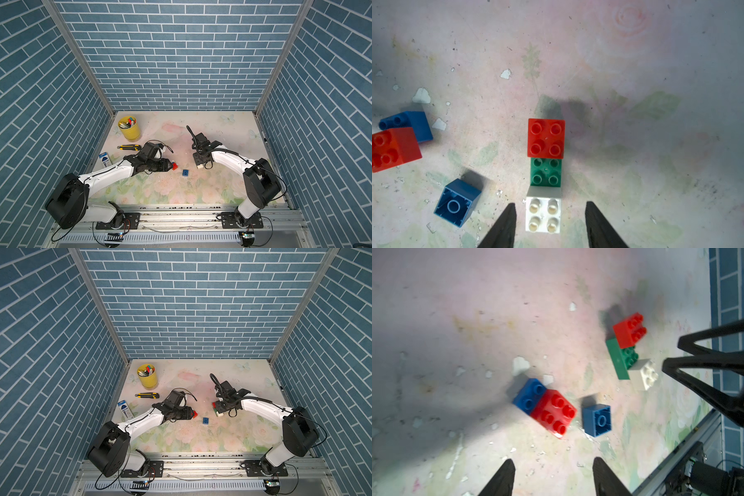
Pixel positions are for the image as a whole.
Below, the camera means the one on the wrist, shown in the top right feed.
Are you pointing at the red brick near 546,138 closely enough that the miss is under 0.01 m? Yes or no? no
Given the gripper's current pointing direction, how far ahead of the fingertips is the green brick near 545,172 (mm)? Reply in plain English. The axial distance from the jaws to the green brick near 545,172 is 41 mm.
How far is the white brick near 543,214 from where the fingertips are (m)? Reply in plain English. The white brick near 543,214 is located 0.031 m from the end effector's fingertips.
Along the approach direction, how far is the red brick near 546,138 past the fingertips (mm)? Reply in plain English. The red brick near 546,138 lies ahead of the gripper tips, along the gripper axis, by 38 mm.
